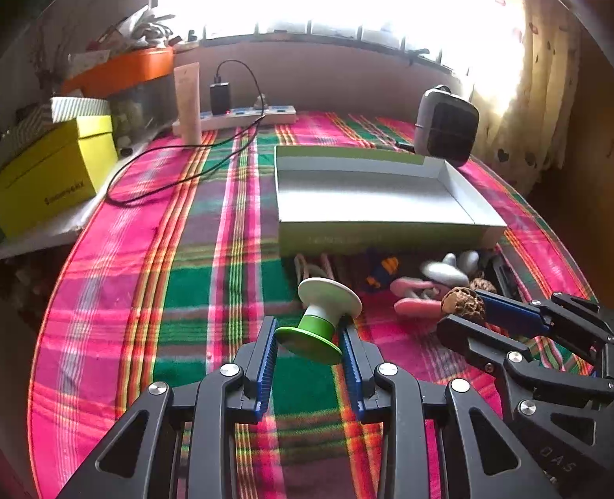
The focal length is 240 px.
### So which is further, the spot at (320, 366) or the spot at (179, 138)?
spot at (179, 138)

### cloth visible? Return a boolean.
true

